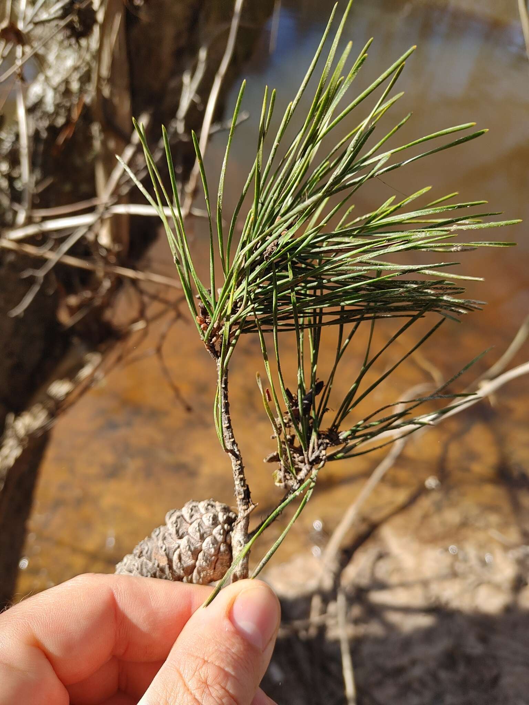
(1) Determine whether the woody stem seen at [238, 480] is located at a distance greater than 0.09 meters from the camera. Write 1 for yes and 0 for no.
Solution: 1
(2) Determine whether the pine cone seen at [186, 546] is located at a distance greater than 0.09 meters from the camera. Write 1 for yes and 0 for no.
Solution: 1
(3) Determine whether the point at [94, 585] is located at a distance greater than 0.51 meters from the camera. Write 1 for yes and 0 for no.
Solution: 0
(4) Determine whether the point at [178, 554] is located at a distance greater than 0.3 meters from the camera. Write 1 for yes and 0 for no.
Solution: 0
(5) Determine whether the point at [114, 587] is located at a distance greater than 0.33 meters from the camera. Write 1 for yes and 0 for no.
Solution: 0
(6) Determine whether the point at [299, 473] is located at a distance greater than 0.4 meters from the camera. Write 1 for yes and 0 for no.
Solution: 0
